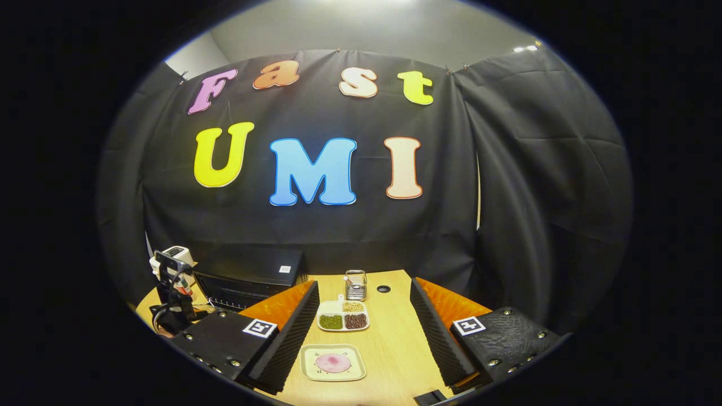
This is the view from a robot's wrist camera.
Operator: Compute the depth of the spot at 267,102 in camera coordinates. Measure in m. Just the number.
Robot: 0.522
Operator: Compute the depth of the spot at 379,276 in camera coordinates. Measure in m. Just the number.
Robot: 0.696
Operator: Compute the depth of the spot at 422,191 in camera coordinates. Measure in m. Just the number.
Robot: 0.672
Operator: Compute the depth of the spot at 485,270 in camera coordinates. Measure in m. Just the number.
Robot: 0.614
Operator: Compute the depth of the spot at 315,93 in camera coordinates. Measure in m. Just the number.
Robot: 0.547
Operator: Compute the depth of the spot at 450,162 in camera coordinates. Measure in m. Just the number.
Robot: 0.656
